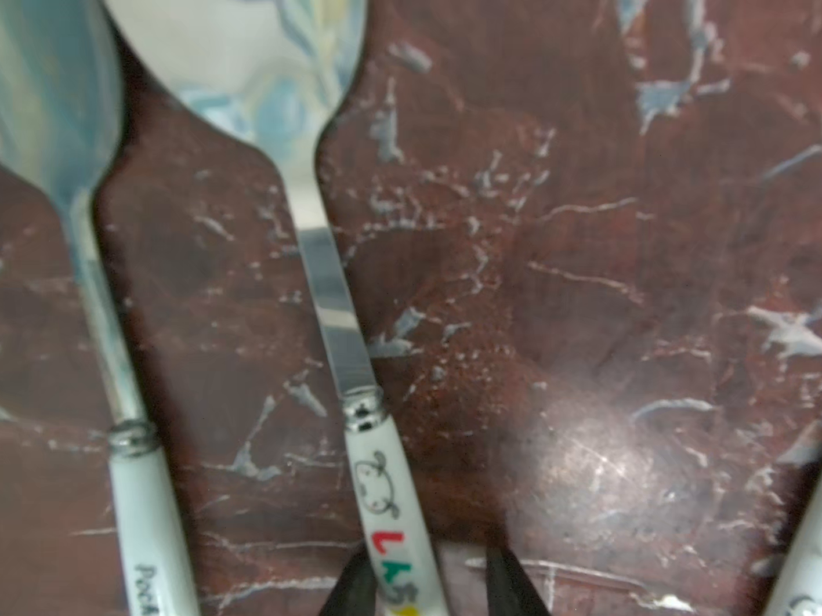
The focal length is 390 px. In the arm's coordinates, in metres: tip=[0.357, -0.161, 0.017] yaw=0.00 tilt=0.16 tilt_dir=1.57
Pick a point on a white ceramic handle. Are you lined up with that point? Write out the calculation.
White ceramic handle: pixel (416, 612)
Where the gripper would land: (430, 566)
Gap right in the image ≈ -0.003 m
Gap up in the image ≈ 0.001 m
Image right, in the arm's axes = (cos(yaw), sin(yaw)) = (cos(0.00), sin(0.00)) = (1.000, 0.000)
Image up, in the arm's axes = (-sin(yaw), cos(yaw)) = (0.000, 1.000)
Move = gap right · image right + gap up · image up = -0.003 · (1.000, 0.000) + 0.001 · (0.000, 1.000) = (-0.003, 0.001) m
Goal = tip + move = (0.357, -0.161) + (-0.003, 0.001) = (0.354, -0.160) m
Length of the move = √((-0.003)² + 0.001²) = 0.003 m
Lined up (within 0.02 m)? 0.003 < 0.02, so yes
